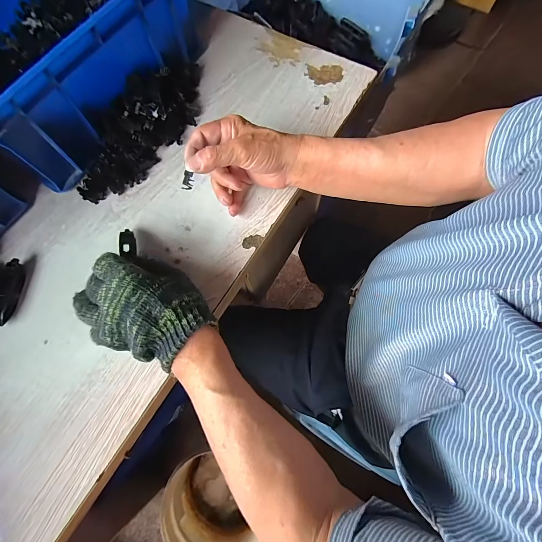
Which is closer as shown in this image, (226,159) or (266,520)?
(266,520)

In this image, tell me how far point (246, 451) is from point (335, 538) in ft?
0.307

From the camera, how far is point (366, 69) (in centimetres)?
45.2

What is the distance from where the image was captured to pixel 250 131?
32.2 centimetres

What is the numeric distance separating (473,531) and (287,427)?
16.4 cm

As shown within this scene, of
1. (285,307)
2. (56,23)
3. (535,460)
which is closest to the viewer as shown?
(535,460)

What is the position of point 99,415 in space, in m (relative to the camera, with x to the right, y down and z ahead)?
(-0.184, 0.154, 0.311)

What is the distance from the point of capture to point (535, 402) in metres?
0.159

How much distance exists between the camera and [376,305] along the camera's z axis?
0.352m

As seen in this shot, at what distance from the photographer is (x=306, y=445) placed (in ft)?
0.992

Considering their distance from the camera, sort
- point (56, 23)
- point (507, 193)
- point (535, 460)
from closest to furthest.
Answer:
point (535, 460) < point (507, 193) < point (56, 23)

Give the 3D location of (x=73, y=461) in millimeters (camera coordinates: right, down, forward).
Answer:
(-205, 198, 301)

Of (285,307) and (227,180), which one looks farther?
(285,307)

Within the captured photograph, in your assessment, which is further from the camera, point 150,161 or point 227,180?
point 150,161

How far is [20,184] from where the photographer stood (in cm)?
38.2

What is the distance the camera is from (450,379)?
227mm

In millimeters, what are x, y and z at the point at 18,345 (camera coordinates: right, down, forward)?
(-290, 85, 334)

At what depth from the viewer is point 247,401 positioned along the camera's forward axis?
0.284 meters

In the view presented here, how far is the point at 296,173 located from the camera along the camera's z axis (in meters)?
0.340

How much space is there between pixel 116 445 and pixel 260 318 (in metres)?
0.345

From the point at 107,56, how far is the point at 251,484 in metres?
0.501

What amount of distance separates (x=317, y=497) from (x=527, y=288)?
243mm

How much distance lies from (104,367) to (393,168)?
0.391 metres
